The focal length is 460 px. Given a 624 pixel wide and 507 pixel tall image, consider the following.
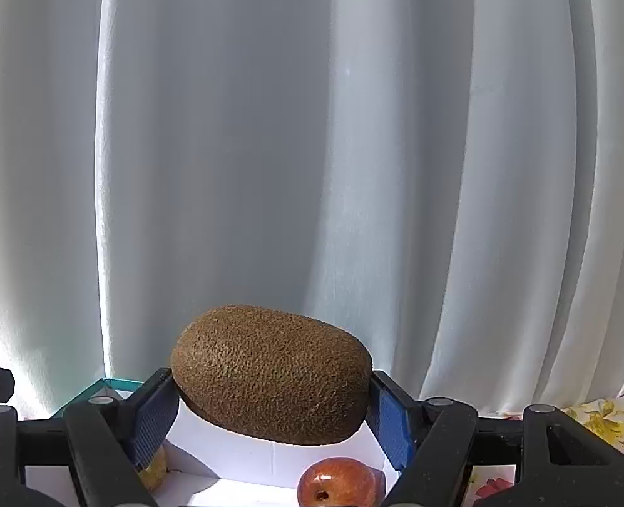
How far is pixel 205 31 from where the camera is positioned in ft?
1.219

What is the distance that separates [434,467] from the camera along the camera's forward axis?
0.069 metres

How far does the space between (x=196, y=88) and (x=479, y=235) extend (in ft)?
0.978

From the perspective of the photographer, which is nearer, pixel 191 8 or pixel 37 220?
pixel 191 8

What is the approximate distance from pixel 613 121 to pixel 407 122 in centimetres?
23.0

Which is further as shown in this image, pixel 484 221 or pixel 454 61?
pixel 484 221

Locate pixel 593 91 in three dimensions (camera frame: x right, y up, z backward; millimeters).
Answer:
(290, 165, -392)

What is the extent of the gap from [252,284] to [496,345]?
0.272m

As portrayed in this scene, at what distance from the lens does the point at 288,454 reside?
0.400 m

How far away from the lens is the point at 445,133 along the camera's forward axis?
416 mm

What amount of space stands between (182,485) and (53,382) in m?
0.186

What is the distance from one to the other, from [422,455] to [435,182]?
0.382m

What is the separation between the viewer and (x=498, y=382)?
500 millimetres

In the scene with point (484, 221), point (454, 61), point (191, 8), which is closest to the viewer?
point (191, 8)

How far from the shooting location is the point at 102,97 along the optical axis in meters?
0.356

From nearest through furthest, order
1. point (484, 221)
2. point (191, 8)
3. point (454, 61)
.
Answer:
point (191, 8) < point (454, 61) < point (484, 221)

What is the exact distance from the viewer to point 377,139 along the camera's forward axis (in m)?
0.406

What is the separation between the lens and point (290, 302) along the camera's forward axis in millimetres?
461

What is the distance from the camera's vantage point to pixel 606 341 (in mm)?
498

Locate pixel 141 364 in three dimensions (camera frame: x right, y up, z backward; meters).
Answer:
(-0.173, -0.114, -0.445)

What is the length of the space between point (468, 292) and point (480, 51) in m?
0.237

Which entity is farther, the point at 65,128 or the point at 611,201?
the point at 611,201

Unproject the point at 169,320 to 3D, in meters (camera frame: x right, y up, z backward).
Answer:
(-0.139, -0.065, -0.441)
